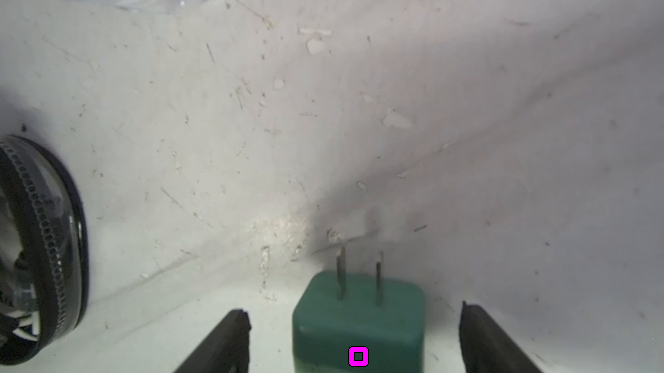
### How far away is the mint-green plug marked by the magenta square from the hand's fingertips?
0.8 cm

